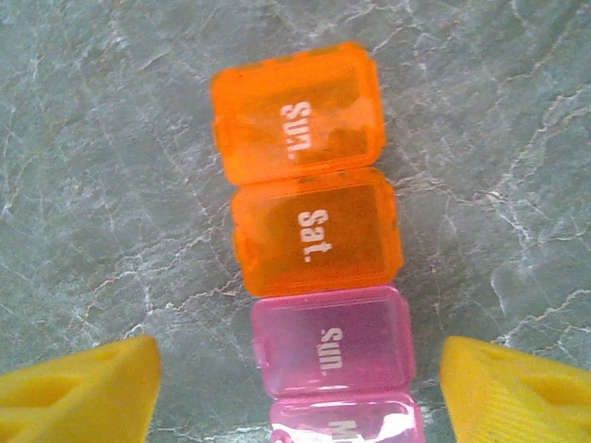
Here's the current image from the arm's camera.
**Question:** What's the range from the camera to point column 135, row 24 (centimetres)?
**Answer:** 11

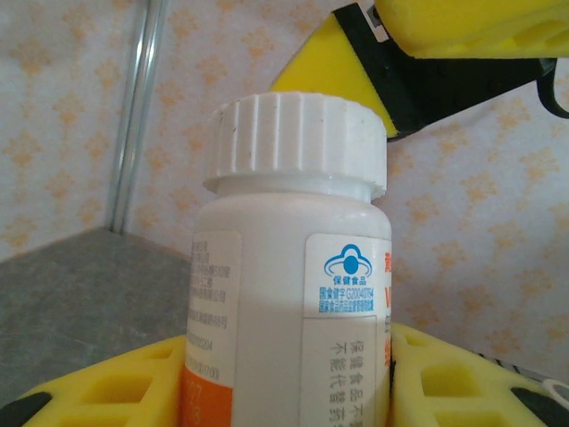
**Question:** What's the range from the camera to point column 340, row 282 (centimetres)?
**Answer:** 6

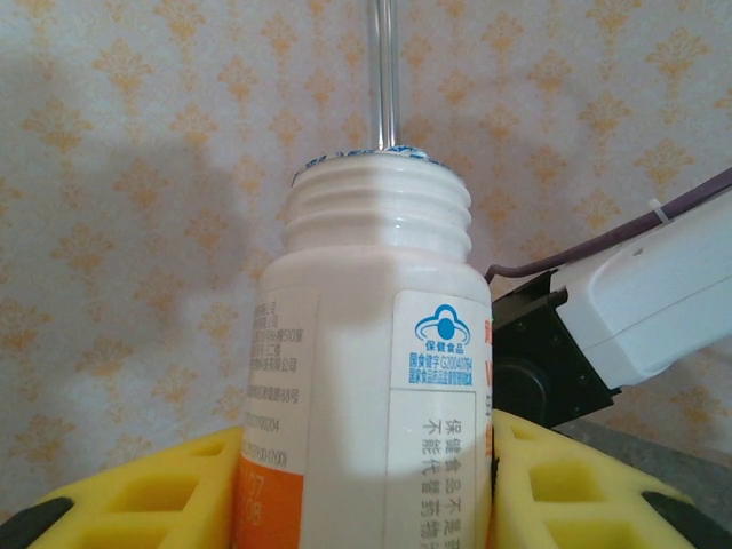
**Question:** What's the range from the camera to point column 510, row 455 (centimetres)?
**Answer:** 7

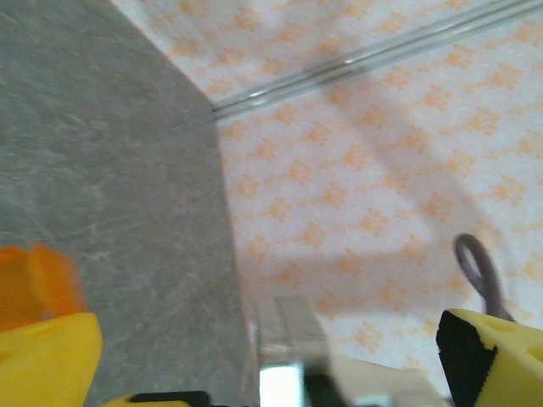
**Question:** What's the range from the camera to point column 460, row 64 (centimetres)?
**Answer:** 66

